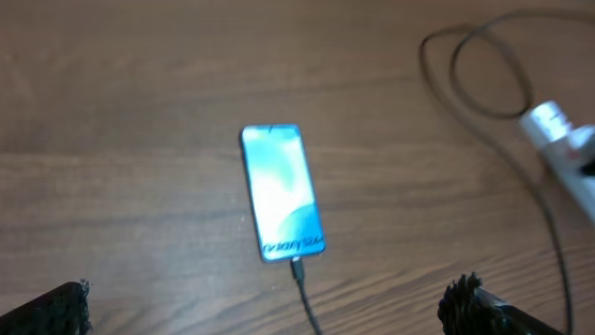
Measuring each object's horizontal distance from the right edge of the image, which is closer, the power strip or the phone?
The power strip

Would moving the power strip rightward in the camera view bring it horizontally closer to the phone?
No

